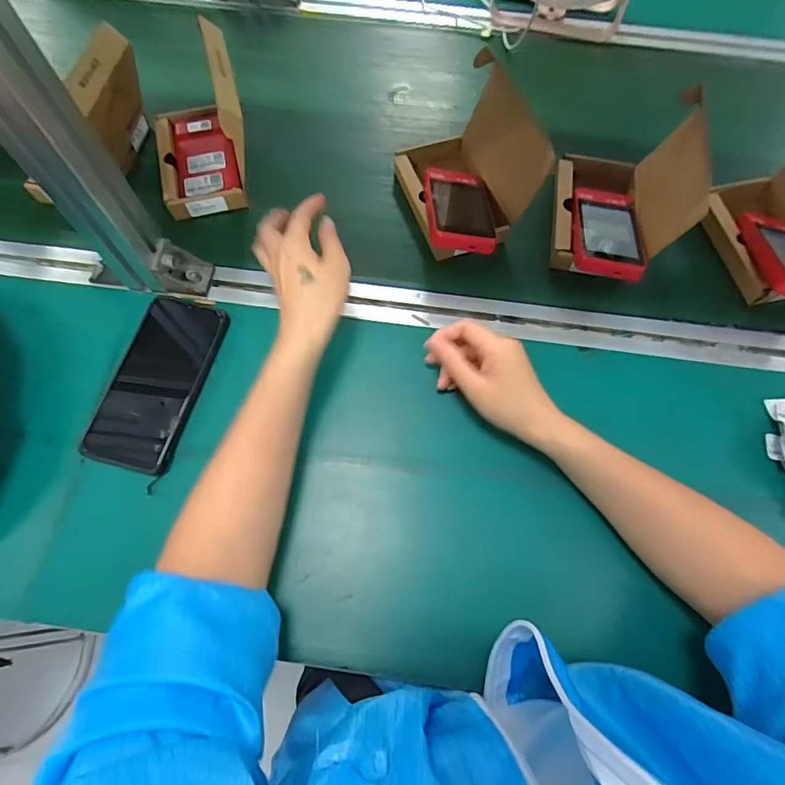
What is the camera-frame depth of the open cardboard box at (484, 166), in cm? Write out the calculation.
Opposite edges: (485, 48), (436, 260)
Real span across the view ≈ 22.7 cm
Span in pixels = √((485 - 436)² + (260 - 48)²) = 218 px
Focal length ≈ 490 px
Depth = focal length · real span / span in pixels = 490 · 22.7 / 218 = 51.0 cm
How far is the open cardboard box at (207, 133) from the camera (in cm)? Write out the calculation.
Opposite edges: (198, 17), (215, 214)
Real span across the view ≈ 20.3 cm
Span in pixels = √((215 - 198)² + (214 - 17)²) = 198 px
Depth = focal length · real span / span in pixels = 490 · 20.3 / 198 = 50.2 cm
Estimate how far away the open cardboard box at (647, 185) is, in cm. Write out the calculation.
Opposite edges: (702, 87), (552, 269)
Real span across the view ≈ 23.5 cm
Span in pixels = √((702 - 552)² + (269 - 87)²) = 236 px
Depth = focal length · real span / span in pixels = 490 · 23.5 / 236 = 48.8 cm
